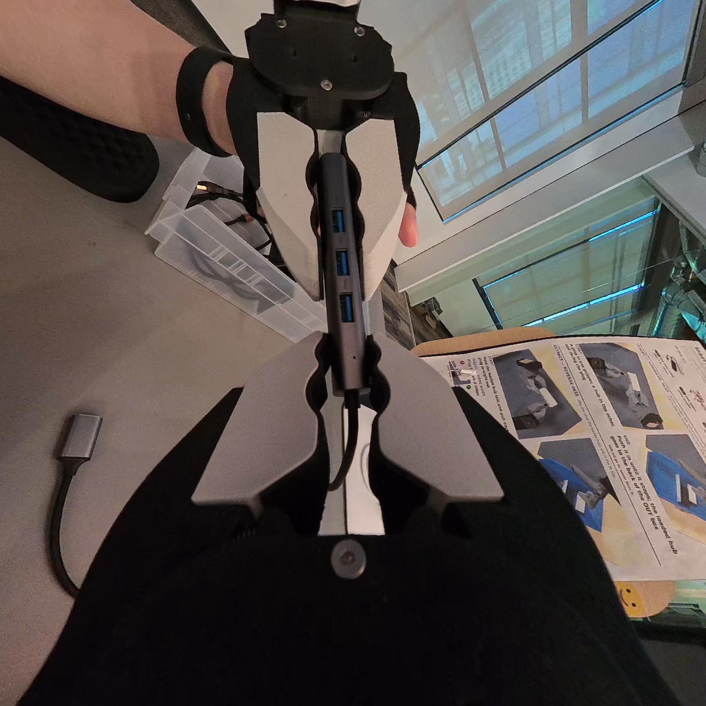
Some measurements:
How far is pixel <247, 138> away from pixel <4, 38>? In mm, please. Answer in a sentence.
The actual distance between pixel <247, 138> and pixel <4, 38> is close to 244 millimetres.

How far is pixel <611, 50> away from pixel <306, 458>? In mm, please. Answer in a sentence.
The actual distance between pixel <611, 50> and pixel <306, 458> is close to 3687 millimetres.

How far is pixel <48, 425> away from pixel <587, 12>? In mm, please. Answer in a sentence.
The actual distance between pixel <48, 425> and pixel <587, 12> is close to 3533 millimetres.

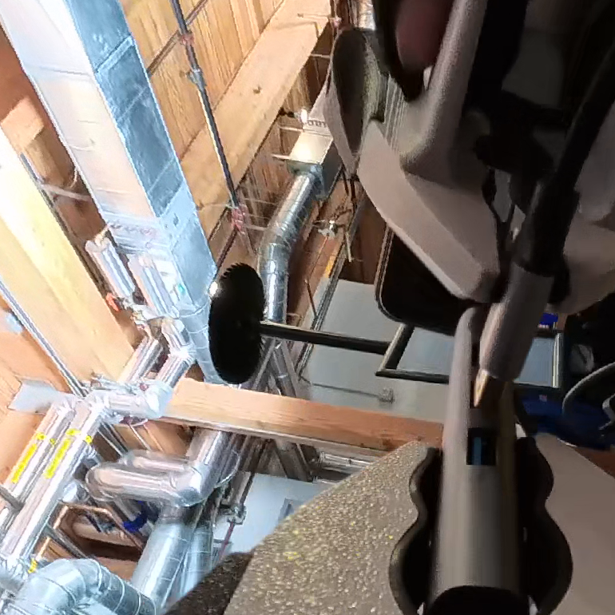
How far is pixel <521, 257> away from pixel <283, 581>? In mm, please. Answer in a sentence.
The actual distance between pixel <521, 257> and pixel <283, 581> is close to 64 millimetres.

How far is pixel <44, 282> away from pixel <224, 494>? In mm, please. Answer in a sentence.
The actual distance between pixel <44, 282> and pixel <224, 494> is close to 1778 millimetres.

